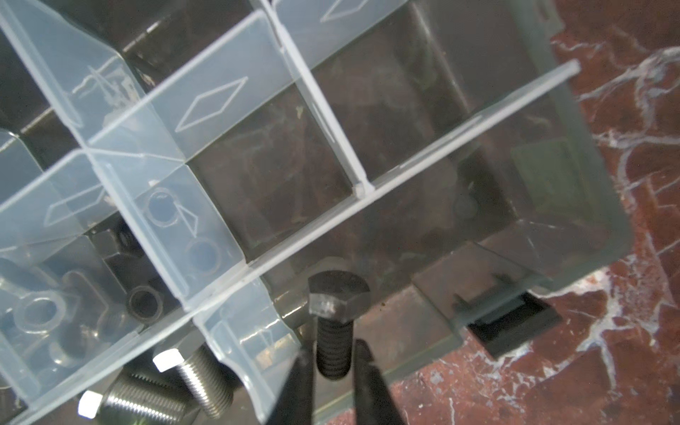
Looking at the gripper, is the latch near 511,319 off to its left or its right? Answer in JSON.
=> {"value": "right"}
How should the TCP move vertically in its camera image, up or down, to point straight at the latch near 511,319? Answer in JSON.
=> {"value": "up"}
